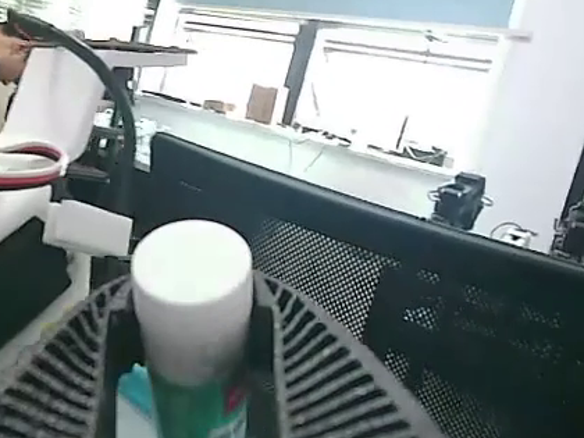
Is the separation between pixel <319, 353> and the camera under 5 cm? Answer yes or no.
no
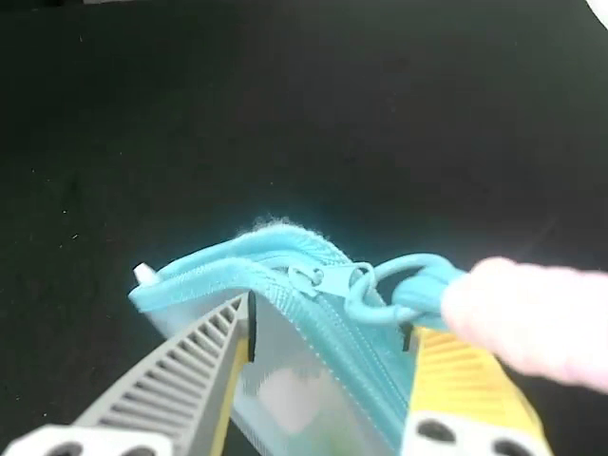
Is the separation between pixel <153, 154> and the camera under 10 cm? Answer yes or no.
no
